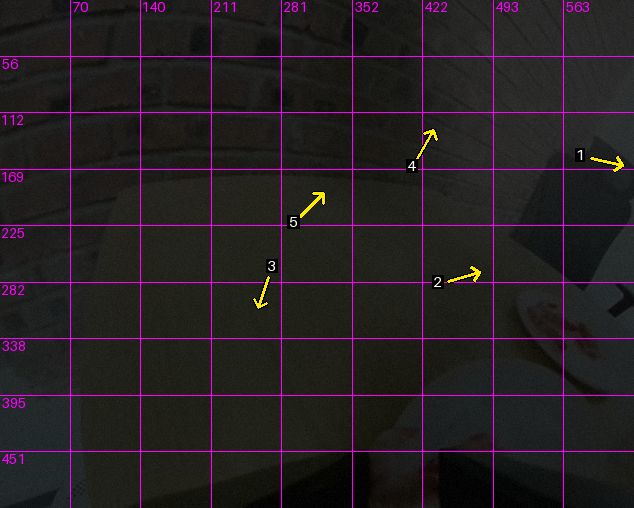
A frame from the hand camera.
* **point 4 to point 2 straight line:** 40 cm
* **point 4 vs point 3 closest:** point 3
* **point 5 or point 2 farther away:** point 5
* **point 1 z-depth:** 66 cm
